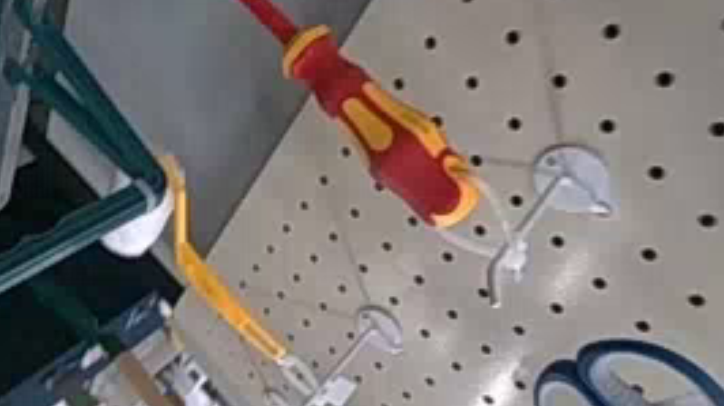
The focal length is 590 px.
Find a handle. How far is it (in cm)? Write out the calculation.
Position in the image: (417, 167)
Opposite edges: (294, 40), (467, 213)
Apparent span = sqrt((467 - 294)^2 + (213 - 40)^2) = 245 px
Actual span ≈ 9.9 cm
Distance from the camera = focal length * actual span / apparent span = 590 * 9.9 / 245 = 23.8 cm
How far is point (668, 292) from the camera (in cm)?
27.4
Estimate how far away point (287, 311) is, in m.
0.464
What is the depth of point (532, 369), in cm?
34.2
